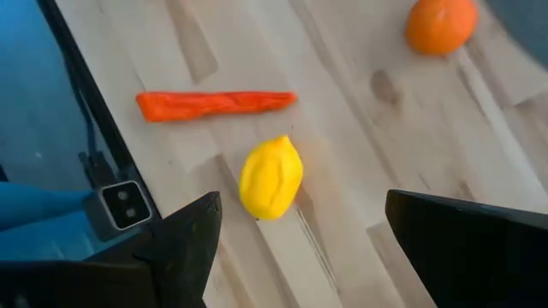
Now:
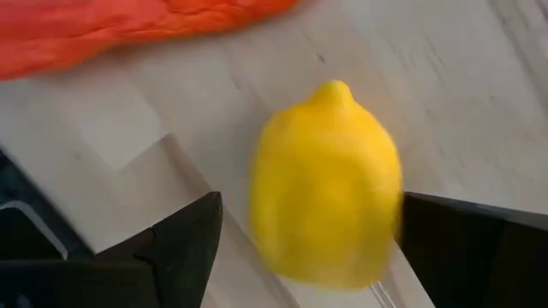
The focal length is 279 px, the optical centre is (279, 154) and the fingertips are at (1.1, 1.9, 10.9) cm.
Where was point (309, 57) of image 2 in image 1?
[287, 126]
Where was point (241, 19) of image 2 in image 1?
[263, 109]
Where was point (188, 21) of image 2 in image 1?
[241, 108]
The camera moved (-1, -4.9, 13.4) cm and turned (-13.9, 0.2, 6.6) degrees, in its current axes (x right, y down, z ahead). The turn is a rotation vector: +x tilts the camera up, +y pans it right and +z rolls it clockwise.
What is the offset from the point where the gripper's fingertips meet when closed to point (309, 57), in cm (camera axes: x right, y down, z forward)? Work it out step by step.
Match in image 1: (287, 126)
Lens distortion: small
With the camera's turn undone = (287, 126) rotated by (13.9, -0.2, -6.6) degrees = (279, 54)
Parallax in x = 279 - 309 = -30 px
Pixels from centre = 279 - 279 = 0 px
Depth = (focal length · move right - pixels from centre · move ahead) / parallax = (279 · (-1) - 0 · 13.4) / (-30) = (-279 - 0) / (-30) = -279 / (-30) = 9.3 cm
Right of the camera = (x - centre x) · depth / focal length = (309 - 279) · 9.3 / 279 = 1.0 cm
Down from the camera = (y - centre y) · depth / focal length = (57 - 154) · 9.3 / 279 = -3.2 cm
Offset = (right, down, depth) - fingertips = (1.0, -3.2, 9.3) - (1.1, 1.9, 10.9) = (-0.1, -5.1, -1.6) cm
Between the fingers? no
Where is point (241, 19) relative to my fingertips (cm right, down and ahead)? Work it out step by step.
Match in image 1: (263, 109)
Lens distortion: small
With the camera's turn undone = (263, 109) rotated by (13.9, -0.2, -6.6) degrees = (251, 38)
Parallax in y = 38 - 19 = 19 px
Pixels from centre = 38 - 154 = -116 px
Depth = (focal length · move down - pixels from centre · move ahead) / parallax = (279 · (-4.9) - (-116) · 13.4) / 19 = (-1367.1 - (-1554.4)) / 19 = 187.3 / 19 = 9.9 cm
Right of the camera = (x - centre x) · depth / focal length = (241 - 279) · 9.9 / 279 = -1.3 cm
Down from the camera = (y - centre y) · depth / focal length = (19 - 154) · 9.9 / 279 = -4.8 cm
Offset = (right, down, depth) - fingertips = (-1.3, -4.8, 9.9) - (1.1, 1.9, 10.9) = (-2.4, -6.7, -1.0) cm
Between the fingers? no
